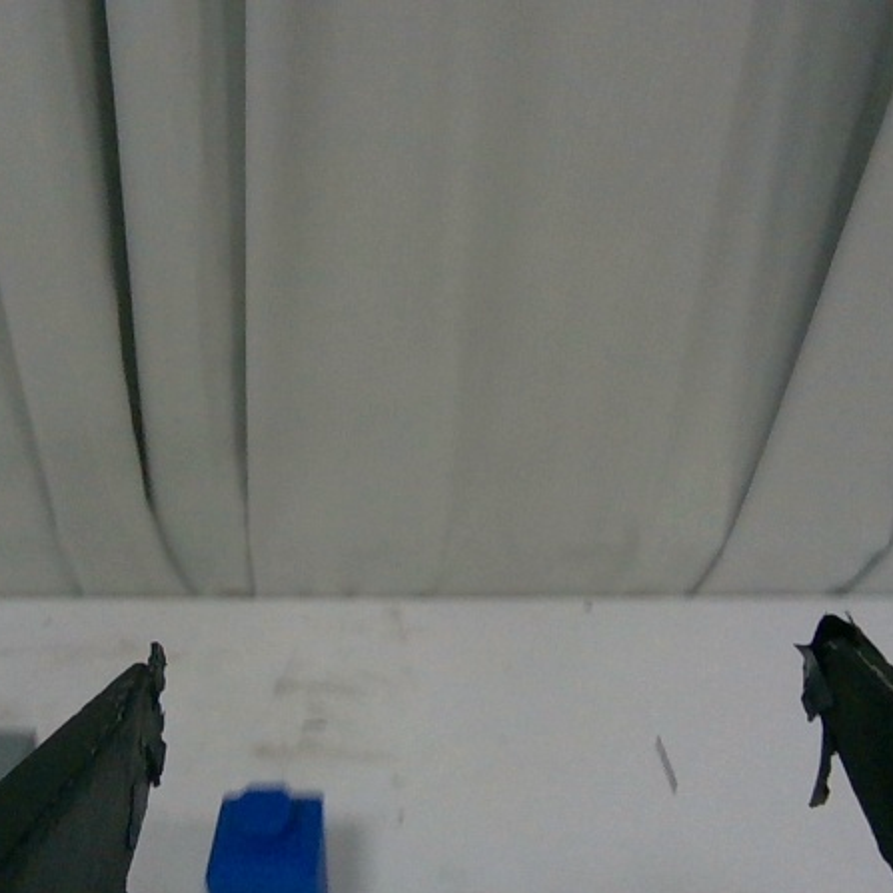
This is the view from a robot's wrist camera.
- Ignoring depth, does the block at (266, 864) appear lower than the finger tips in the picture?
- Yep.
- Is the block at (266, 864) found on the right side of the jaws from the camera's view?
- Nope.
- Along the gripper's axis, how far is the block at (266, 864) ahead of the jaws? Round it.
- ~12 cm.
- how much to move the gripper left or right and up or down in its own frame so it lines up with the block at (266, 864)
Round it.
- Left 6 cm / down 22 cm.
